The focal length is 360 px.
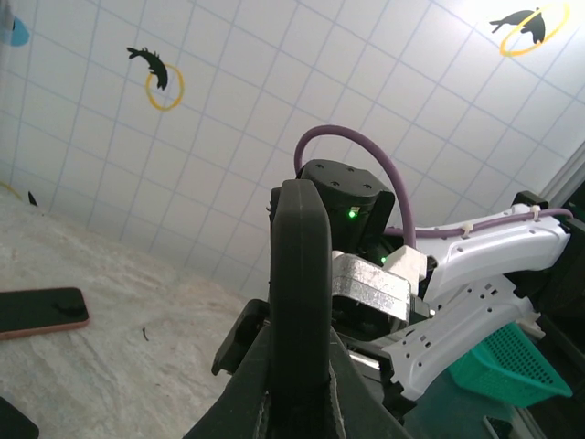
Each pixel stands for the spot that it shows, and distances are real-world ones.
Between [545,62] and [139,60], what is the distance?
0.706 metres

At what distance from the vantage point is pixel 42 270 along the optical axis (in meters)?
0.545

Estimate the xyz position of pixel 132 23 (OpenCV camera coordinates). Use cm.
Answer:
(-26.5, -33.1, 59.3)

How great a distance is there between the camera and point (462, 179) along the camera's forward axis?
704 mm

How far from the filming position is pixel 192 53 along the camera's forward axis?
2.008ft

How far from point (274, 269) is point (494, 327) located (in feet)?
1.496

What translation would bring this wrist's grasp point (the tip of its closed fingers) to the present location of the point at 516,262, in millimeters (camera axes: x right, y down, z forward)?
(235, 11, 277)

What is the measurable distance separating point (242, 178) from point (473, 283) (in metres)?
0.444

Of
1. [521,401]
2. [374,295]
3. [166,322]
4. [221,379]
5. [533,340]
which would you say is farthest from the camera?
[533,340]

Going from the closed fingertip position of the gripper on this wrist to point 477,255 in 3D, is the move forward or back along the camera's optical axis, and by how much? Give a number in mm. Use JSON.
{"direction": "forward", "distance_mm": 252}

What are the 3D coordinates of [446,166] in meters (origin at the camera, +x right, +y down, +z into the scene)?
(0.301, -0.106, 0.694)

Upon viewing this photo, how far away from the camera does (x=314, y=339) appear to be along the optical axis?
2.83 inches

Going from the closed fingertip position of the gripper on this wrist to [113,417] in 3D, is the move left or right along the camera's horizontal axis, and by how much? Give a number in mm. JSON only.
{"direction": "left", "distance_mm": 210}

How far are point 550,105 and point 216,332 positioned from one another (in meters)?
0.722

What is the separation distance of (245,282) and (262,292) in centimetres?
4.7

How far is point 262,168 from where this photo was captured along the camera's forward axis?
2.282 feet

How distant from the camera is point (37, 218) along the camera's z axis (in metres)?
0.636

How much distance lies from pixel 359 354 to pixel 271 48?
1.786 feet

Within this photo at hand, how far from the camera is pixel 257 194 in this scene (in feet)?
2.353

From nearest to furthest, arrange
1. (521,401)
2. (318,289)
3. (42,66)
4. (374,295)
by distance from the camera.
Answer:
(318,289)
(374,295)
(42,66)
(521,401)

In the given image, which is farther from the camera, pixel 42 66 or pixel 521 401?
pixel 521 401

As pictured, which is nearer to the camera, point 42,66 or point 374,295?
point 374,295

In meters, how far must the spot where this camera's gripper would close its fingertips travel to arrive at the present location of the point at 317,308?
0.029

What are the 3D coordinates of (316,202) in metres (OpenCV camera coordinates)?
(0.006, -0.004, 0.079)

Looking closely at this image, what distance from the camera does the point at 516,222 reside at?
1.253ft

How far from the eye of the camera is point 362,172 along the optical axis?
289mm

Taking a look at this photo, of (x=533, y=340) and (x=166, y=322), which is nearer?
(x=166, y=322)
